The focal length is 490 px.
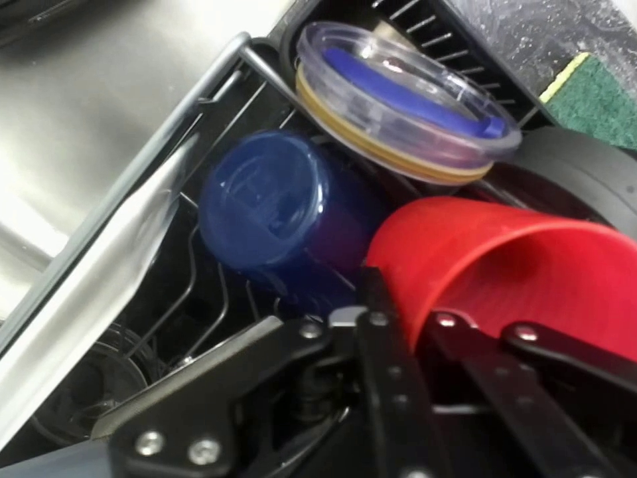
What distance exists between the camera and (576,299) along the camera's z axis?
0.174 m

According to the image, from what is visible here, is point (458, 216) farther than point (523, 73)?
No

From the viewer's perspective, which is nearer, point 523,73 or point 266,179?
point 266,179

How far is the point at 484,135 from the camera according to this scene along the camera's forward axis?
0.158m

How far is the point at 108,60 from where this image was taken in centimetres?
45.0

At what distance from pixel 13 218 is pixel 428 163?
0.464m

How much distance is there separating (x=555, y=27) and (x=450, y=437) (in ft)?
1.130

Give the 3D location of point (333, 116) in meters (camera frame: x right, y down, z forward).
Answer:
(0.004, -0.038, 0.150)

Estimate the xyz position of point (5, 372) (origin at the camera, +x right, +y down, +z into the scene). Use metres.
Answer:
(-0.093, 0.040, 0.142)

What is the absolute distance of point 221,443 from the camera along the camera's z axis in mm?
86

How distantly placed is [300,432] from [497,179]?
110 mm

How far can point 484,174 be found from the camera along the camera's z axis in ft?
0.539

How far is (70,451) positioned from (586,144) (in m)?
0.286

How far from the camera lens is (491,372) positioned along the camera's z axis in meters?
0.099

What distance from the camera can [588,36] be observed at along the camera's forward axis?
34.9cm

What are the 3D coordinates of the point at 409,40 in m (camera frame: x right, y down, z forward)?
(0.038, -0.083, 0.207)

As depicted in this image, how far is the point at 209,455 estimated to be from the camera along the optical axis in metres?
0.086

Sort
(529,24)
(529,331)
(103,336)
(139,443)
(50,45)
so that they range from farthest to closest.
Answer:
(50,45) > (529,24) > (103,336) > (529,331) > (139,443)

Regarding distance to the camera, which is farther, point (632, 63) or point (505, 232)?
point (632, 63)

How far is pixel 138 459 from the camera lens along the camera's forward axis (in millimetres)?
79

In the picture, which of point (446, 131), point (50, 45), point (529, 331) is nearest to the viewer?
point (529, 331)

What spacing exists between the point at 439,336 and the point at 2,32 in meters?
0.469

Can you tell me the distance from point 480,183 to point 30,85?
1.467 feet
